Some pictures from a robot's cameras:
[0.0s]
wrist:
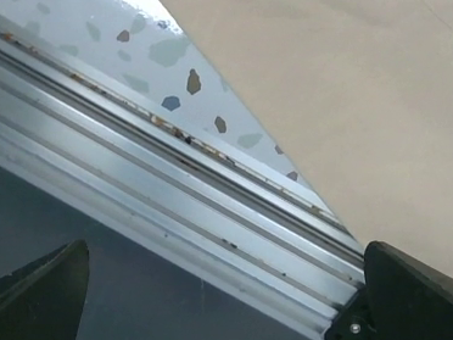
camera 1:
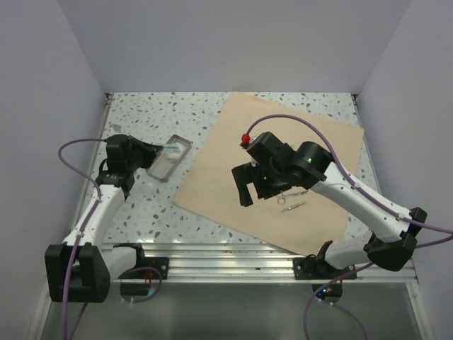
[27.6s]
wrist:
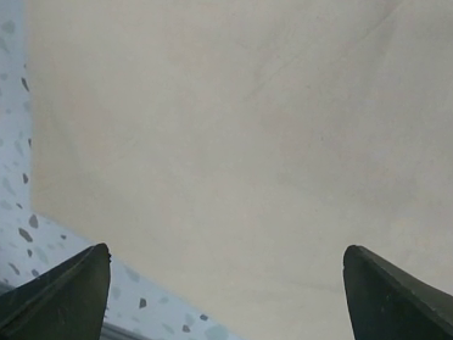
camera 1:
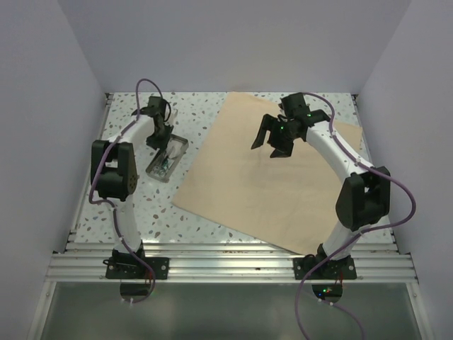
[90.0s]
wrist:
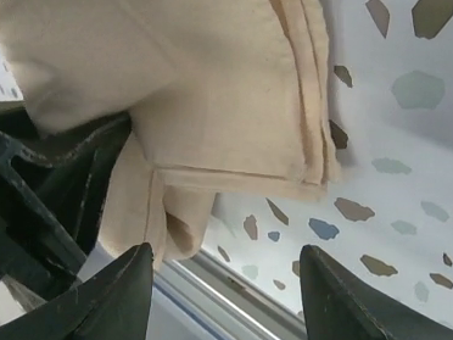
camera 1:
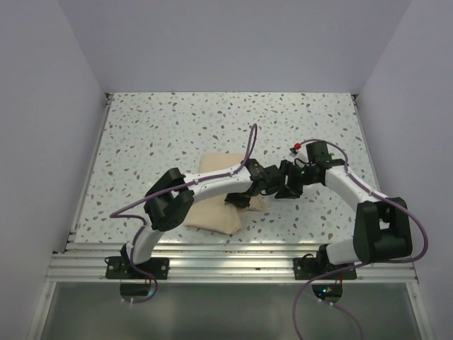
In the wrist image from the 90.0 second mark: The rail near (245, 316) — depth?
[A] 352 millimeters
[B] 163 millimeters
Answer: [A]
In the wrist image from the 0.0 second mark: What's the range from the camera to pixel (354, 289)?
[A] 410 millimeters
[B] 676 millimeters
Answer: [A]
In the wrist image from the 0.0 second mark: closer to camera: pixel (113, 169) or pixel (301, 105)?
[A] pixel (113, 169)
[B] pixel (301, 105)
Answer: [B]
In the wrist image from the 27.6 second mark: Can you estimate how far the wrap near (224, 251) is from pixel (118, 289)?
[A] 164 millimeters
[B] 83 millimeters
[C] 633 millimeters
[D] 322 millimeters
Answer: [A]
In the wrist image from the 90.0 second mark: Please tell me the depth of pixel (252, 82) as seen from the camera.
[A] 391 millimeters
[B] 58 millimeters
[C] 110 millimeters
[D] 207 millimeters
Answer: [D]
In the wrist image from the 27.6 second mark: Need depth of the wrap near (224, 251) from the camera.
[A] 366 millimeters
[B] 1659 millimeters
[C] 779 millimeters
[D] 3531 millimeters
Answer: [A]
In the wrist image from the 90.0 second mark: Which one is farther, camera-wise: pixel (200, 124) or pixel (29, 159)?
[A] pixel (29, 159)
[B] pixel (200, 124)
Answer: [B]
